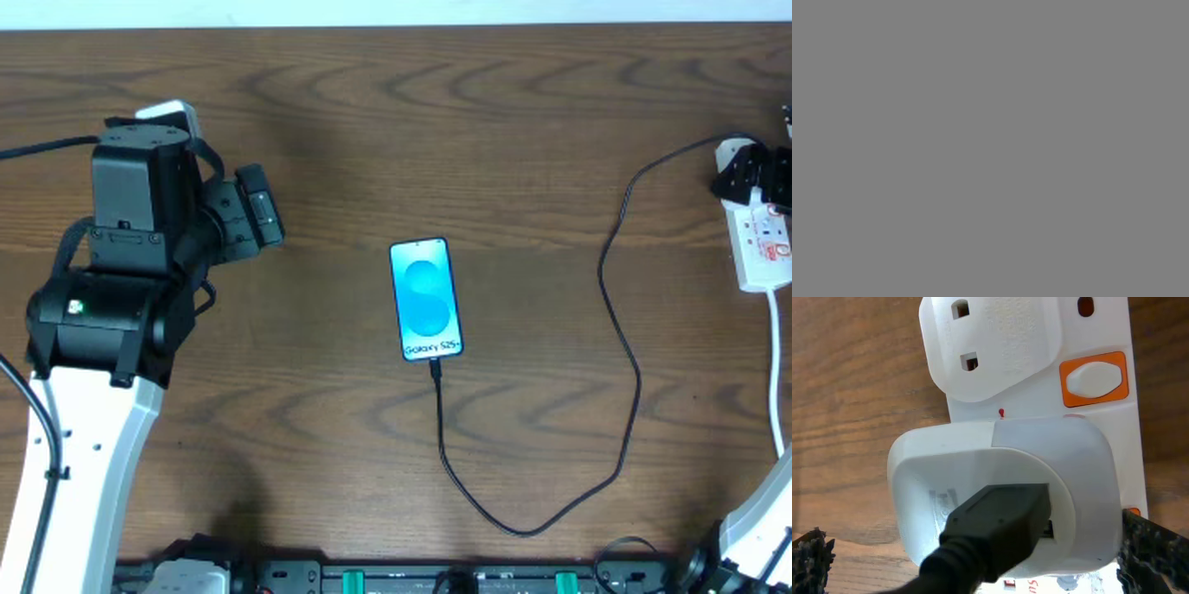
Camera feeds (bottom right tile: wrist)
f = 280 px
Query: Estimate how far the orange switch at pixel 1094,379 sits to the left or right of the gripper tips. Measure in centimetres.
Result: For the fingers to line up with the orange switch at pixel 1094,379, the hand should shift 4.4 centimetres right.
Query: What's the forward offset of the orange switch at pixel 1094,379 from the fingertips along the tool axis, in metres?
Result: The approach-axis offset between the TCP and the orange switch at pixel 1094,379 is 0.019 metres.
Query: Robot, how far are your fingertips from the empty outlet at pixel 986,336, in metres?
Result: The separation between the fingertips and the empty outlet at pixel 986,336 measures 0.072 metres.
